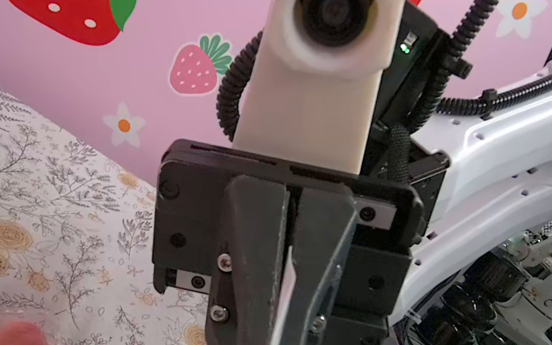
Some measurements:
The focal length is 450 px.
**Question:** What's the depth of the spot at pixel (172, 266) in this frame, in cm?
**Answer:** I'd estimate 16.4 centimeters.

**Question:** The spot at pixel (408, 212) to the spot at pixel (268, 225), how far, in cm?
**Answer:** About 5.7 centimeters, straight-line.

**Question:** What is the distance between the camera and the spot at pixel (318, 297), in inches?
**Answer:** I'd estimate 4.7 inches.

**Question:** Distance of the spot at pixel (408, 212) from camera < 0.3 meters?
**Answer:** yes

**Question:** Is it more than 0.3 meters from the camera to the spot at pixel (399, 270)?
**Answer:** no

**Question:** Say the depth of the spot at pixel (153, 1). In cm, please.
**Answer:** Roughly 60.2 centimeters.

